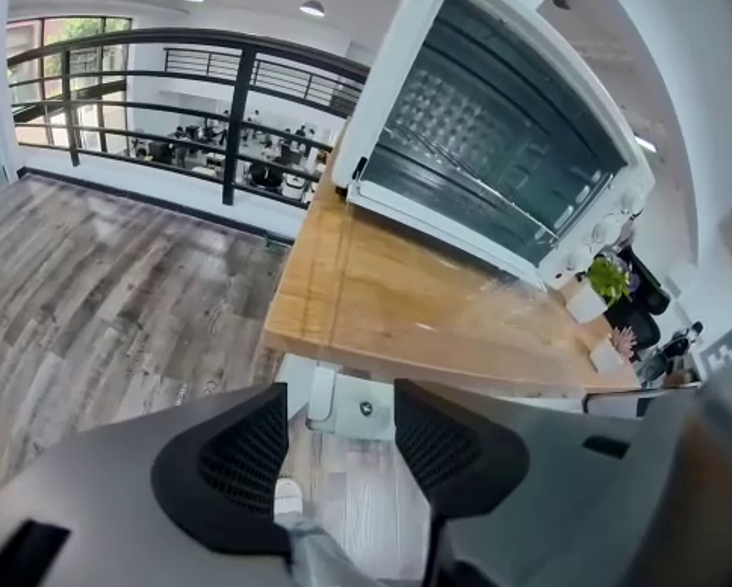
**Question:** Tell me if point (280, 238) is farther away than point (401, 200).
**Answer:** yes

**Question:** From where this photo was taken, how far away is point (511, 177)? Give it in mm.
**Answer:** 403 mm

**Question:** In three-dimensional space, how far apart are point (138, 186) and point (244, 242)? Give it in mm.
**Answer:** 802 mm

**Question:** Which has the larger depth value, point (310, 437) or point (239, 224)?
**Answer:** point (239, 224)

